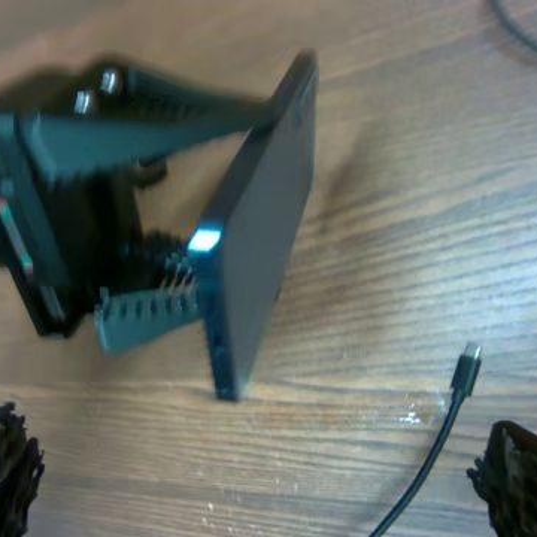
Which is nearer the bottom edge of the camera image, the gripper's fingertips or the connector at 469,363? The gripper's fingertips.
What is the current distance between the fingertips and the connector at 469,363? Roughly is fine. Approximately 21 cm.
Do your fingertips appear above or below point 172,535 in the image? Above.
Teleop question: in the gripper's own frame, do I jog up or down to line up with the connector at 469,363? Down.
